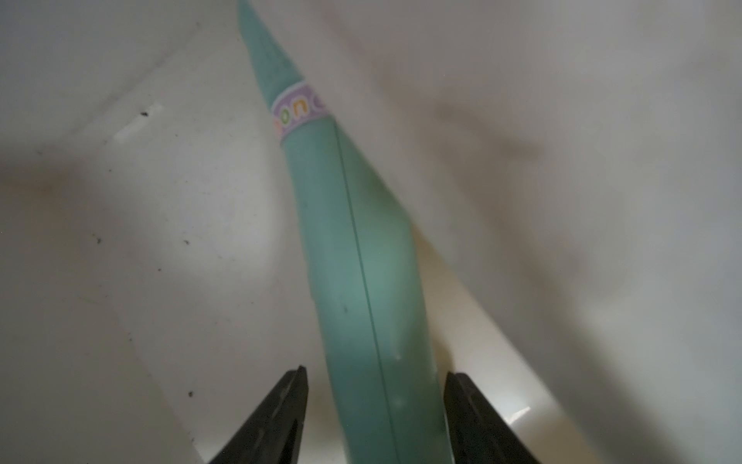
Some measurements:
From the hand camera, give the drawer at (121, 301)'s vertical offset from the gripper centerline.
1.7 cm up
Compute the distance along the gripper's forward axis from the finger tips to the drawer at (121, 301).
2.3 cm
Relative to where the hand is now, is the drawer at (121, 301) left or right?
left
